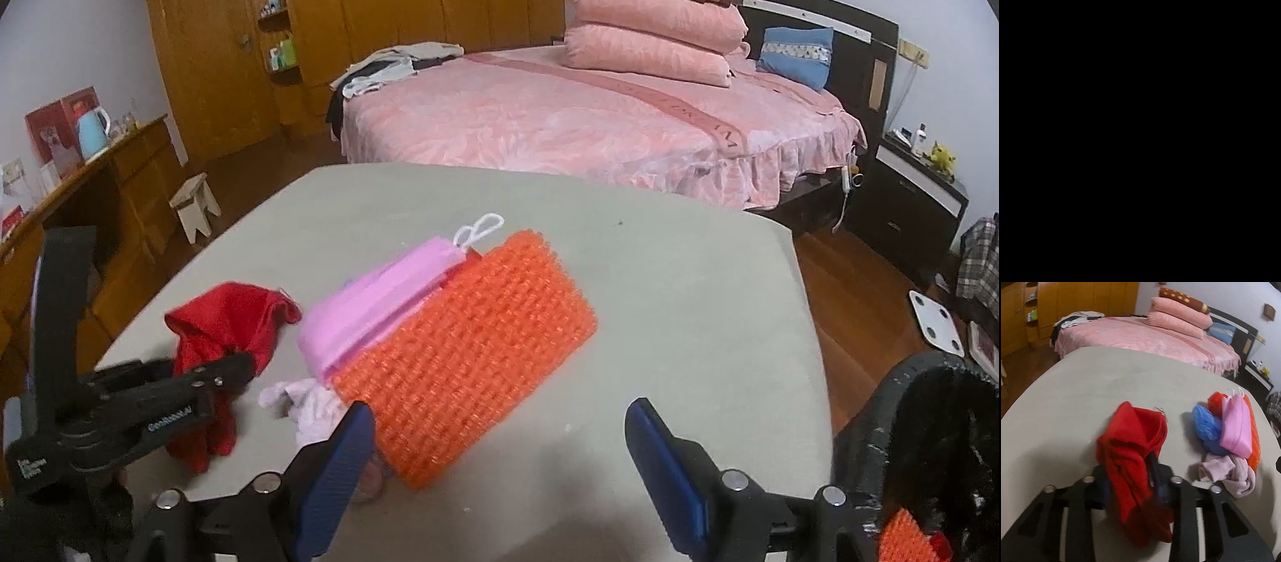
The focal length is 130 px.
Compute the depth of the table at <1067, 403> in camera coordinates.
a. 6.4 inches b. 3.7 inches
a.

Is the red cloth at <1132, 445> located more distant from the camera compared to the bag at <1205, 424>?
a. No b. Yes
a.

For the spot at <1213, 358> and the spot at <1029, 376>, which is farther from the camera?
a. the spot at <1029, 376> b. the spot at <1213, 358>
a.

